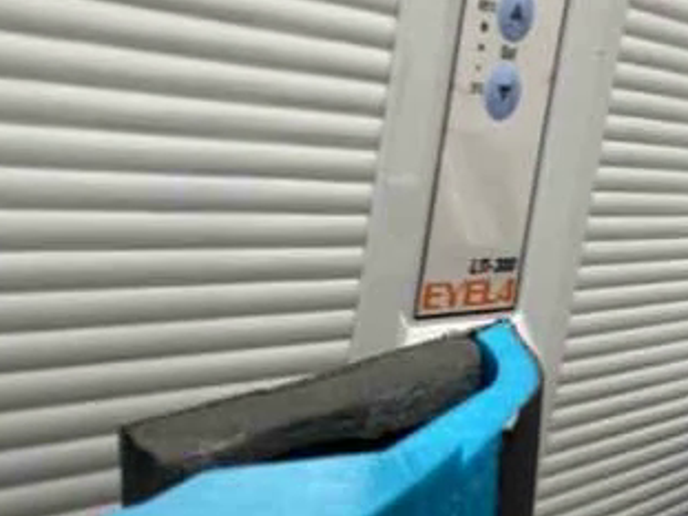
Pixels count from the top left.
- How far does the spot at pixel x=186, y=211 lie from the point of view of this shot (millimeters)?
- approx. 193 mm
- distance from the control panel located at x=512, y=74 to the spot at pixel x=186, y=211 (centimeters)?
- approx. 9.5 cm
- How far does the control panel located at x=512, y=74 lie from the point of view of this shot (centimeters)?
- approx. 24.3 cm
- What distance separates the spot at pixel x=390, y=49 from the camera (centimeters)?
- approx. 21.6 cm
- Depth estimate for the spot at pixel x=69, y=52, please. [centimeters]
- approx. 17.0 cm
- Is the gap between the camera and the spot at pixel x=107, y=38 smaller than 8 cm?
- no
